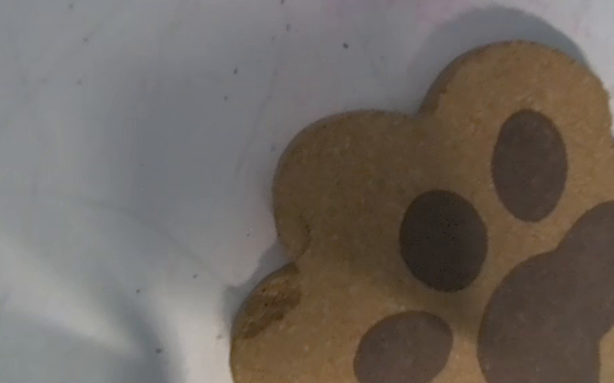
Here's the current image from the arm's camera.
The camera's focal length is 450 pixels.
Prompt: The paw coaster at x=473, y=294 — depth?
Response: 109 mm

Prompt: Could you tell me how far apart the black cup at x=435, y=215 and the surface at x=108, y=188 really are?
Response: I don't see the black cup anywhere in the frame.

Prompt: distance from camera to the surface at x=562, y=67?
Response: 97 mm

